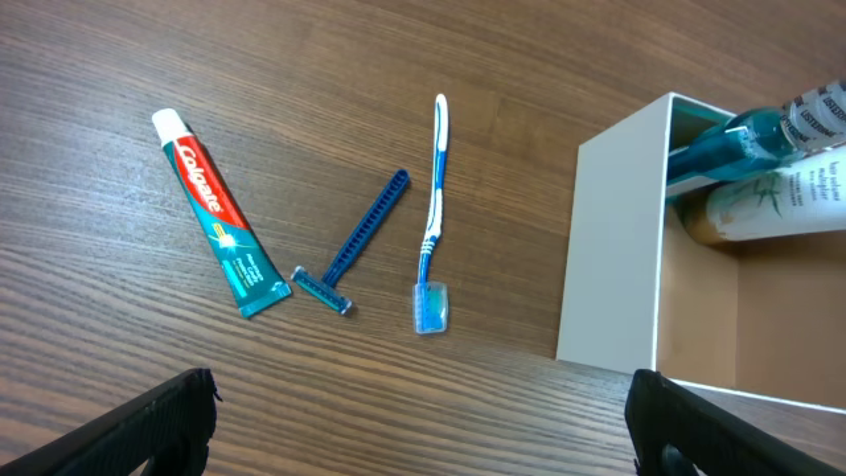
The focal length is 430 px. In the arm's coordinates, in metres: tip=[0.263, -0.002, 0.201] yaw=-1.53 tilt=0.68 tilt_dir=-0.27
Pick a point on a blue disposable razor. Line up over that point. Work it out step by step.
Blue disposable razor: pixel (321, 288)
Spot straight below the gripper: (345, 340)
Offset right in the image ≈ -0.019 m
Offset up in the image ≈ 0.035 m
Image right, in the arm's axes = (cos(yaw), sin(yaw)) = (cos(-1.53), sin(-1.53)) = (0.041, -0.999)
Image up, in the arm's axes = (-sin(yaw), cos(yaw)) = (0.999, 0.041)
Move = offset right · image right + offset up · image up = -0.019 · (0.041, -0.999) + 0.035 · (0.999, 0.041) = (0.034, 0.020) m
Target = tip + move = (0.263, -0.002) + (0.034, 0.020) = (0.297, 0.018) m
Length of the move = √(0.034² + 0.020²) = 0.039 m
Lined up to begin with (within 0.02 m)? 0.039 ≥ 0.02, so no
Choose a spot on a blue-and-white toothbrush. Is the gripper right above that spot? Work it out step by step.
Blue-and-white toothbrush: pixel (430, 291)
Spot straight below the gripper: (345, 340)
Offset right in the image ≈ 0.060 m
Offset up in the image ≈ 0.036 m
Image right, in the arm's axes = (cos(yaw), sin(yaw)) = (cos(-1.53), sin(-1.53)) = (0.041, -0.999)
Image up, in the arm's axes = (-sin(yaw), cos(yaw)) = (0.999, 0.041)
Move = offset right · image right + offset up · image up = 0.060 · (0.041, -0.999) + 0.036 · (0.999, 0.041) = (0.038, -0.058) m
Target = tip + move = (0.263, -0.002) + (0.038, -0.058) = (0.301, -0.060) m
Length of the move = √(0.038² + (-0.058)²) = 0.069 m
Lined up (within 0.02 m)? 0.069 ≥ 0.02, so no
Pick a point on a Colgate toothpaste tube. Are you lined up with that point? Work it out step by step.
Colgate toothpaste tube: pixel (259, 286)
Spot straight below the gripper: (345, 340)
Offset right in the image ≈ -0.059 m
Offset up in the image ≈ 0.035 m
Image right, in the arm's axes = (cos(yaw), sin(yaw)) = (cos(-1.53), sin(-1.53)) = (0.041, -0.999)
Image up, in the arm's axes = (-sin(yaw), cos(yaw)) = (0.999, 0.041)
Move = offset right · image right + offset up · image up = -0.059 · (0.041, -0.999) + 0.035 · (0.999, 0.041) = (0.033, 0.060) m
Target = tip + move = (0.263, -0.002) + (0.033, 0.060) = (0.296, 0.058) m
Length of the move = √(0.033² + 0.060²) = 0.068 m
Lined up (within 0.02 m)? 0.068 ≥ 0.02, so no
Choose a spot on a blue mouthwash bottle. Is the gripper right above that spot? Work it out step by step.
Blue mouthwash bottle: pixel (768, 138)
Spot straight below the gripper: (345, 340)
Offset right in the image ≈ 0.224 m
Offset up in the image ≈ 0.119 m
Image right, in the arm's axes = (cos(yaw), sin(yaw)) = (cos(-1.53), sin(-1.53)) = (0.041, -0.999)
Image up, in the arm's axes = (-sin(yaw), cos(yaw)) = (0.999, 0.041)
Move = offset right · image right + offset up · image up = 0.224 · (0.041, -0.999) + 0.119 · (0.999, 0.041) = (0.128, -0.219) m
Target = tip + move = (0.263, -0.002) + (0.128, -0.219) = (0.391, -0.221) m
Length of the move = √(0.128² + (-0.219)²) = 0.254 m
Lined up (within 0.02 m)? 0.254 ≥ 0.02, so no
